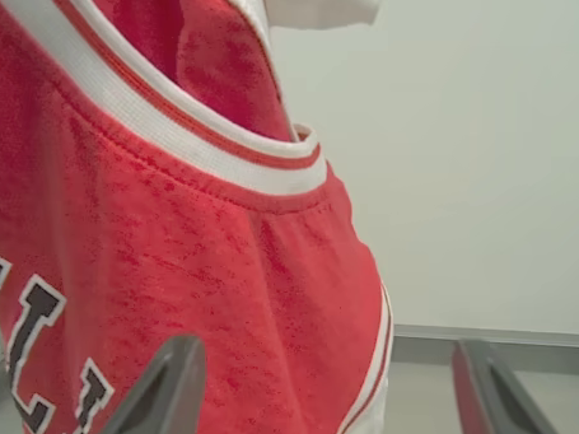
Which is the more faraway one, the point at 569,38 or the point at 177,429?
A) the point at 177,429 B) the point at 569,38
B
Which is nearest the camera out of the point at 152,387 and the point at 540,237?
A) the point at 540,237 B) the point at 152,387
B
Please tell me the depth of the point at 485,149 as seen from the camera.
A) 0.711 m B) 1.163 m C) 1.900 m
A
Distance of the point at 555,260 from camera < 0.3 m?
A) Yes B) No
B
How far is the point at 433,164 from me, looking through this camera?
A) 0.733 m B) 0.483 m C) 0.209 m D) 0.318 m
A
